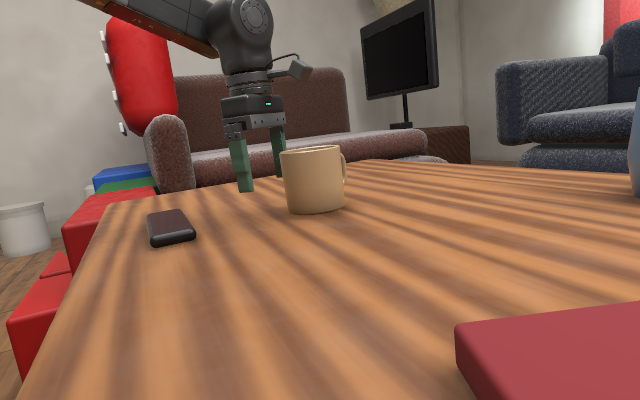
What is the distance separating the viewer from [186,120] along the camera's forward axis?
239.1cm

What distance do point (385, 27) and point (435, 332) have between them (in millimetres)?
3169

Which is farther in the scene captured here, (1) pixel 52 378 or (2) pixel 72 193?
(2) pixel 72 193

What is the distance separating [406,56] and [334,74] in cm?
56.4

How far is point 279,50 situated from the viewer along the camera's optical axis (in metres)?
3.438

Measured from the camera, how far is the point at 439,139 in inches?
105.24

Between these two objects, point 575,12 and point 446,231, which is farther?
point 575,12

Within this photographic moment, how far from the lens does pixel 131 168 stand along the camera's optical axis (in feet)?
7.457

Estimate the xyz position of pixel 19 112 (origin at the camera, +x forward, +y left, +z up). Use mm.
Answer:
(2753, 2046, 596)

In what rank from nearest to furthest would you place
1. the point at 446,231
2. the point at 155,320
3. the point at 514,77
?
the point at 155,320 < the point at 446,231 < the point at 514,77

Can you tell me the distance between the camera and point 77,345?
290 mm

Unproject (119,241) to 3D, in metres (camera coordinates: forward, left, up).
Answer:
(0.594, 0.295, -0.061)

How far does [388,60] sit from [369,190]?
2.594m

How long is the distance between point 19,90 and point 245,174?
2996 millimetres

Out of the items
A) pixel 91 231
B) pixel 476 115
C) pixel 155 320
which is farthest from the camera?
pixel 476 115

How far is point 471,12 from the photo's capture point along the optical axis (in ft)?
13.154

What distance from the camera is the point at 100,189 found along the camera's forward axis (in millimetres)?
1607

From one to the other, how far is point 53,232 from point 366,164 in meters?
2.700

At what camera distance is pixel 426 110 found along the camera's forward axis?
4142mm

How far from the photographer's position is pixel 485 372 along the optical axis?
17.2cm

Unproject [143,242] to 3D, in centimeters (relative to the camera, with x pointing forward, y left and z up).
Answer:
(57.1, 24.9, -6.0)

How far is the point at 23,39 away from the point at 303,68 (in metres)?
3.065

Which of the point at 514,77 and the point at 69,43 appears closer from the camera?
the point at 514,77
